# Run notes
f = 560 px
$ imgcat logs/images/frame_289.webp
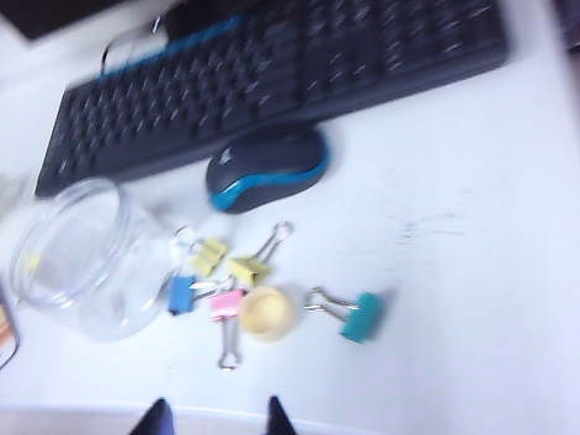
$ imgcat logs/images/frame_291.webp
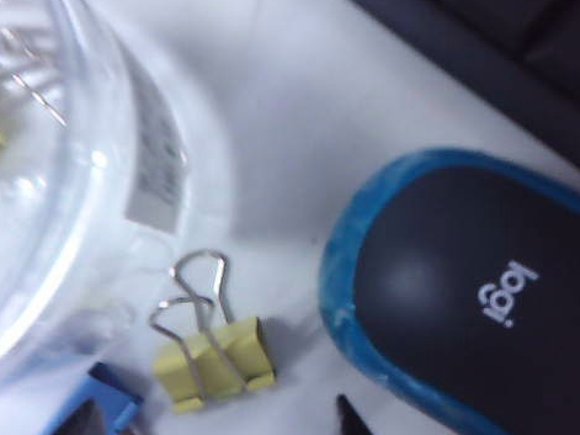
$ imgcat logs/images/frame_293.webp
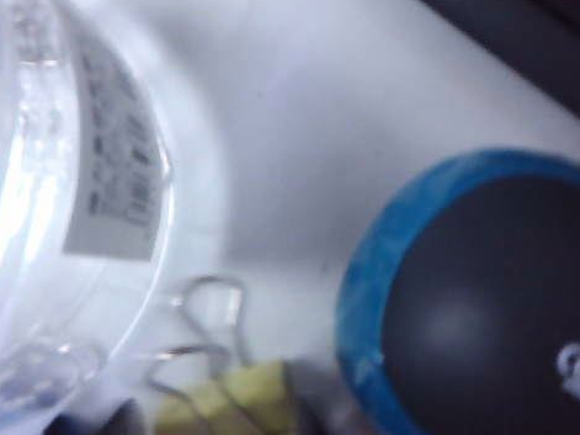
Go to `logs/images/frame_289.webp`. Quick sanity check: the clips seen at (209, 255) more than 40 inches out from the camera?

no

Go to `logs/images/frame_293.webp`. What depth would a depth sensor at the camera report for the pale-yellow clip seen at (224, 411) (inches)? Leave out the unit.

4.4

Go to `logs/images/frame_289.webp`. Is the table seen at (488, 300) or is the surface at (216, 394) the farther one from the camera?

surface at (216, 394)

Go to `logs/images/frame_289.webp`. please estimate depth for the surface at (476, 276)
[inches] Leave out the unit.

11.7

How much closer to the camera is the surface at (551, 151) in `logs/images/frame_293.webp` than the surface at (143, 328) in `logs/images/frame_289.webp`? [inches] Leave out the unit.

11.0

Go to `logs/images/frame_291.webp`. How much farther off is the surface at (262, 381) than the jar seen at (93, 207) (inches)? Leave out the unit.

1.7

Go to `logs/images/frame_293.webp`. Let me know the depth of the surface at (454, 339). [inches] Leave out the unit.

3.2

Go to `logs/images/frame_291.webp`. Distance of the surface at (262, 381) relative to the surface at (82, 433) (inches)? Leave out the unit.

2.2

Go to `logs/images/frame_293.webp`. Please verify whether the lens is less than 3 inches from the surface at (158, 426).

no

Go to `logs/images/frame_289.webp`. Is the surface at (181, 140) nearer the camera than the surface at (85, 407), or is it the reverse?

surface at (85, 407)

